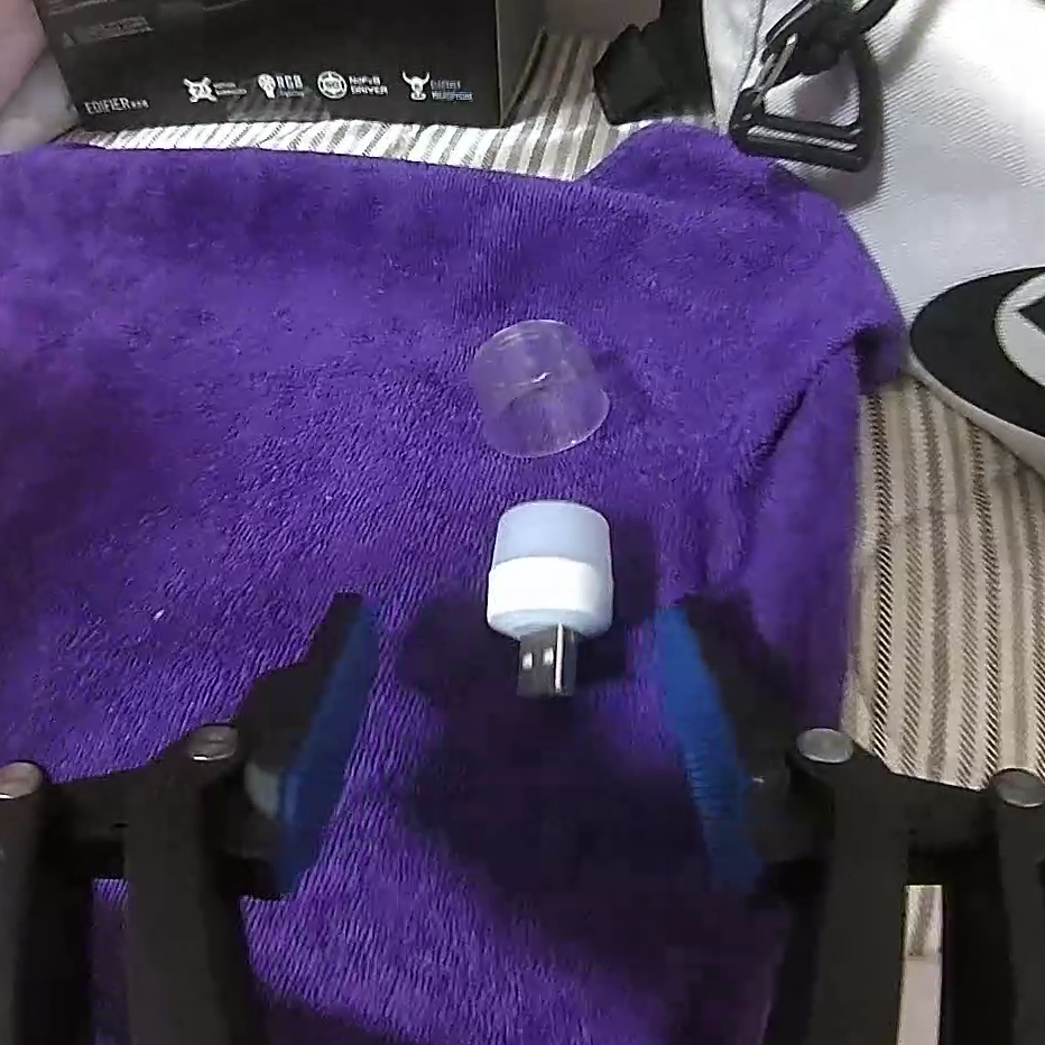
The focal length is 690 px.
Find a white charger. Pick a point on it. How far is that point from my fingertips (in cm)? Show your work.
Where the fingertips would meet: pixel (524, 625), depth ~ 12.9 cm
White charger: pixel (551, 551), depth ~ 12.2 cm
Ahead = object depth - fingertip depth = 12.2 - 12.9 = -0.7 cm
Right of the fingertips ~ 0.5 cm
Down from the fingertips ~ -1.6 cm
Distance = sqrt(ahead**2 + right**2 + down**2) = sqrt((-0.7)**2 + 0.5**2 + (-1.6)**2) = 1.8 cm
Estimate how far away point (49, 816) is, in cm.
6.0
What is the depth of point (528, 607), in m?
0.119
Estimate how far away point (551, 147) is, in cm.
23.5
